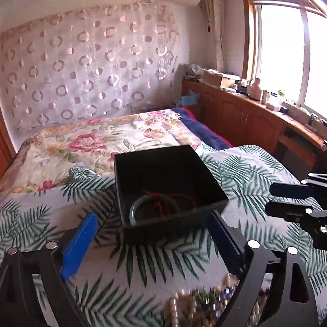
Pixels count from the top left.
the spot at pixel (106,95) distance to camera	1.691m.
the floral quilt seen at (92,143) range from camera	0.901m.
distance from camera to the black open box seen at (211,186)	0.204m.
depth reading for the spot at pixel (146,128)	1.102m.
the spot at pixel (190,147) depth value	0.256m.
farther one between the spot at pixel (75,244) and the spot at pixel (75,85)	The spot at pixel (75,85).
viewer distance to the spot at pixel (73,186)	0.245m.
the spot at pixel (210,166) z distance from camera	0.311m.
